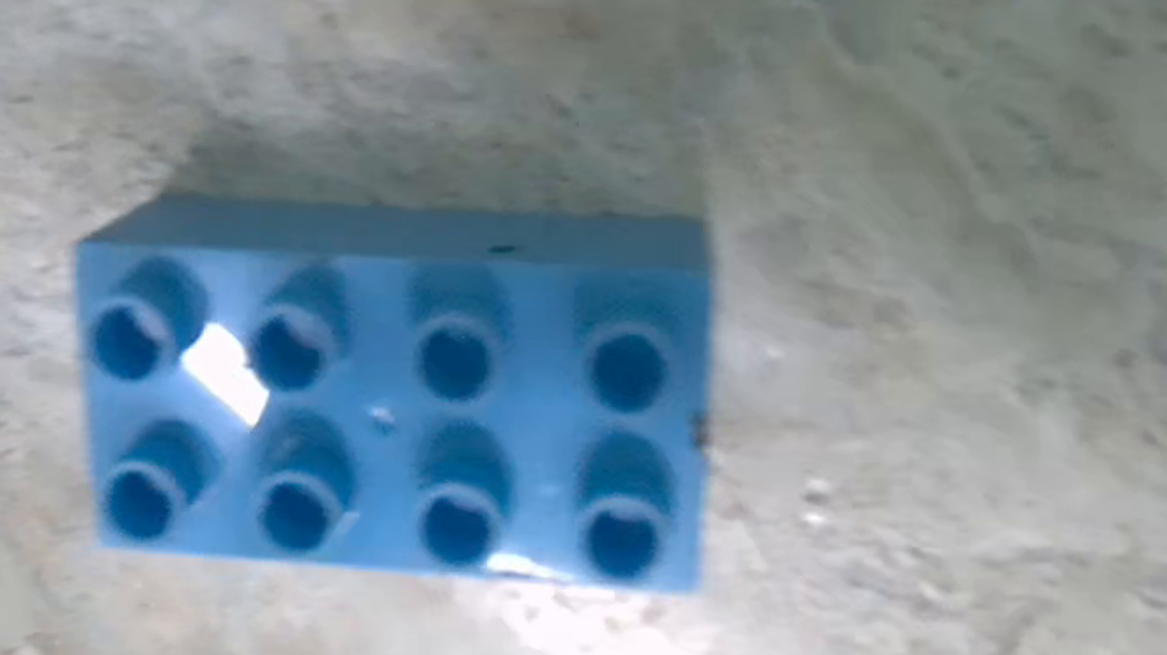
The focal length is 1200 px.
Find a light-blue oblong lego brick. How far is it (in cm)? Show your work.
Location: (397, 392)
Opposite edges: (84, 382), (707, 406)
Span in the image = √((707 − 84)² + (406 − 382)²) = 623 px
Physical span ≈ 6.2 cm
Depth = focal length × physical span ÷ span in the image = 1200 × 6.2 ÷ 623 = 11.9 cm
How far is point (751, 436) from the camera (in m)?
0.137
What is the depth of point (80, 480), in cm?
14.8
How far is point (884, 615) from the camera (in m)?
0.140
